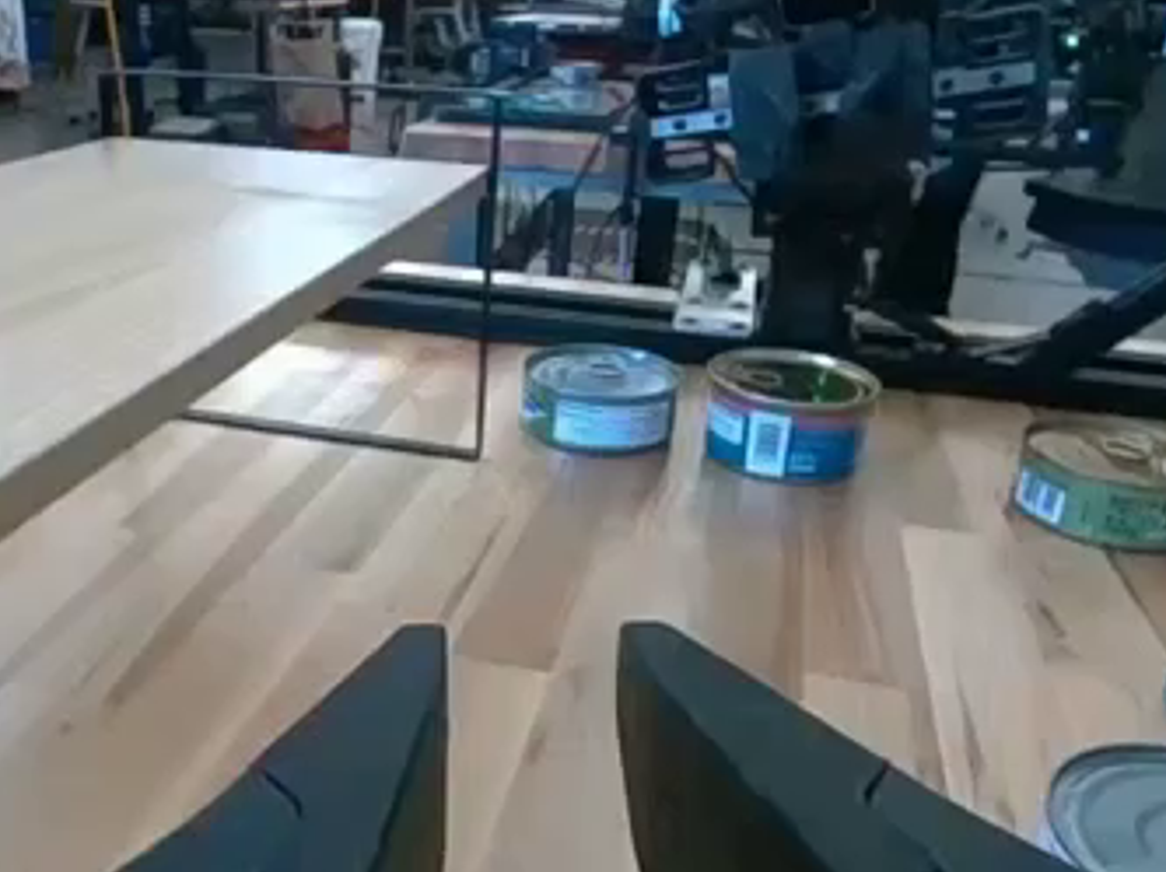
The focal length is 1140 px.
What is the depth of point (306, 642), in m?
0.42
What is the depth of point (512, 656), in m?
0.42
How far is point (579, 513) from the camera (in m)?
0.53
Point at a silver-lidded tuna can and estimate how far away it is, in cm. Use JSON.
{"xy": [593, 386], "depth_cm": 59.5}
